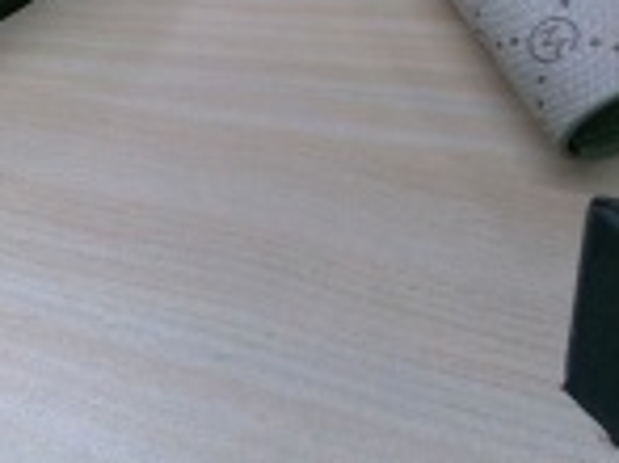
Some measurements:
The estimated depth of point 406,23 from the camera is 19.8 centimetres.
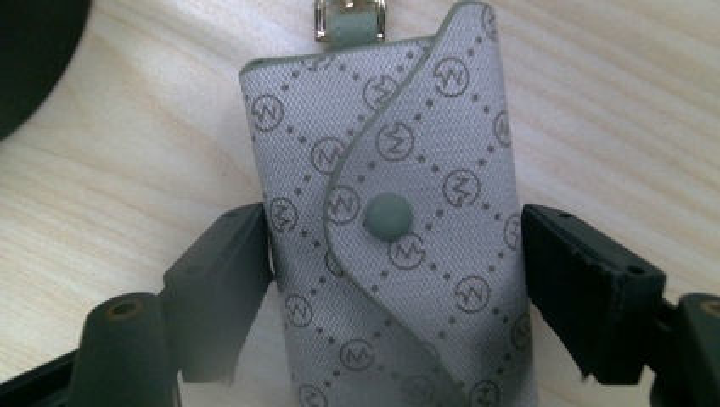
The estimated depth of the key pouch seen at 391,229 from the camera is 8.0 centimetres.
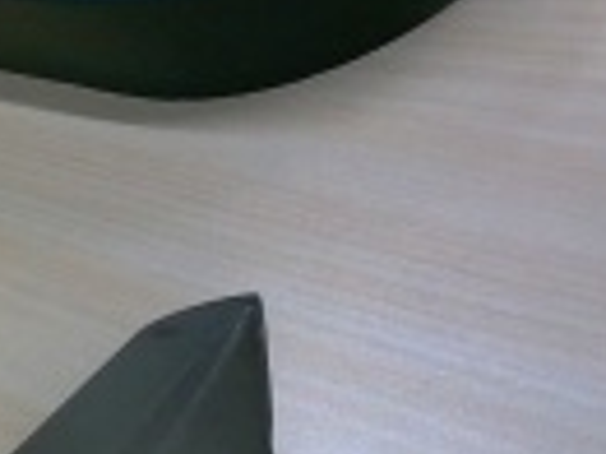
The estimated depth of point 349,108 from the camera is 21.2 centimetres.
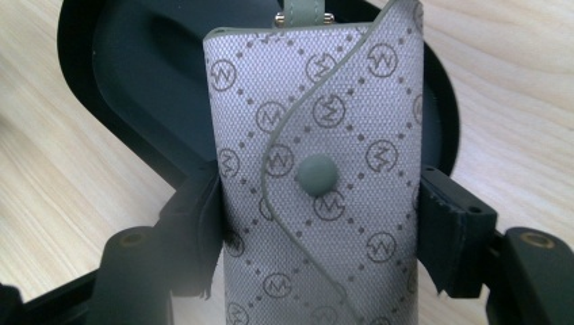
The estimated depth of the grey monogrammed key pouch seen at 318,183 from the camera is 6.4 centimetres.
